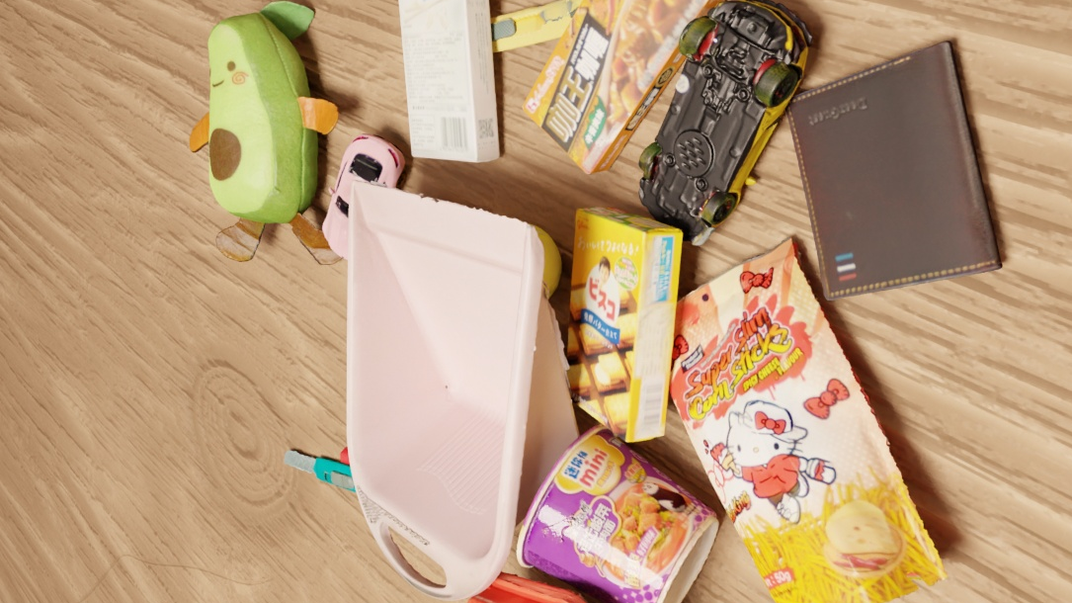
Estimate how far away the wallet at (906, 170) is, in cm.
49.7
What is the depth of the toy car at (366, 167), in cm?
78.6
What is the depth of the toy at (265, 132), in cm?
85.0
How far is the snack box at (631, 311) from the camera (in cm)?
60.4
